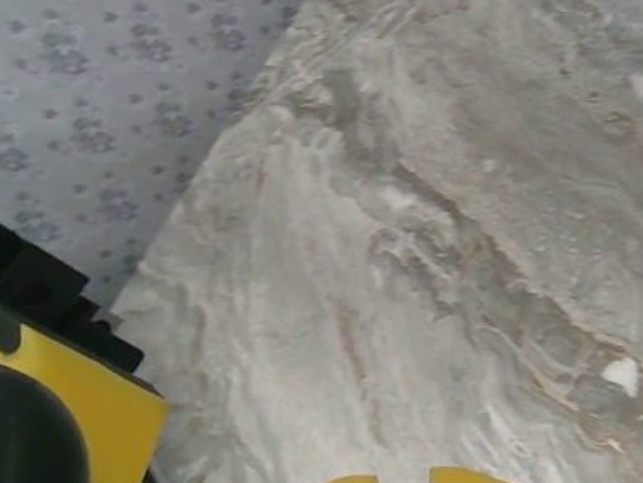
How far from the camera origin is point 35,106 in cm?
69.1

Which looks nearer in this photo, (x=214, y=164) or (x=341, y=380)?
(x=341, y=380)

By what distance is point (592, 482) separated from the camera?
0.324 meters

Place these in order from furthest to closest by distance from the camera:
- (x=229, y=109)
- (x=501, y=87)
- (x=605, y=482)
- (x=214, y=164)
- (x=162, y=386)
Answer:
1. (x=229, y=109)
2. (x=214, y=164)
3. (x=162, y=386)
4. (x=501, y=87)
5. (x=605, y=482)

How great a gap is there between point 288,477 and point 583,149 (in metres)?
0.308

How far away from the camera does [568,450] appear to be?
1.111 feet

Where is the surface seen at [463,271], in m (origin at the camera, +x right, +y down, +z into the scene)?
(0.097, 0.020, 0.435)

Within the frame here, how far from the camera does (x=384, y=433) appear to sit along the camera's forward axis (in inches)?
16.90

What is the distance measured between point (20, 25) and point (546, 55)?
494 millimetres

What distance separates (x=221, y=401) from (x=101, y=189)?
0.319 metres

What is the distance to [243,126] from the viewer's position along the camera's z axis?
714mm

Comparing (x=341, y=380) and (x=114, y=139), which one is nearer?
(x=341, y=380)

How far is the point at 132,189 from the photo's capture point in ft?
2.549

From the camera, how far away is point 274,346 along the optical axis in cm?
54.0

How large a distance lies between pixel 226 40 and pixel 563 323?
54.0cm

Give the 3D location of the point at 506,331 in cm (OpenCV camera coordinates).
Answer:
(11.5, 5.6, 39.3)

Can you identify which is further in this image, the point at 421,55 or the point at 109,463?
the point at 421,55

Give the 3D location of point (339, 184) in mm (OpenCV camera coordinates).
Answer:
(17, -48, 563)

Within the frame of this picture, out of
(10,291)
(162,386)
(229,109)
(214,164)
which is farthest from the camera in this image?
(229,109)

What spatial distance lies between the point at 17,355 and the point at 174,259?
23.22 inches

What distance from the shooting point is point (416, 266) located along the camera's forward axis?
1.530 feet

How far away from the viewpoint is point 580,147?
40.6 centimetres

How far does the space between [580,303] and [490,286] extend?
64 mm
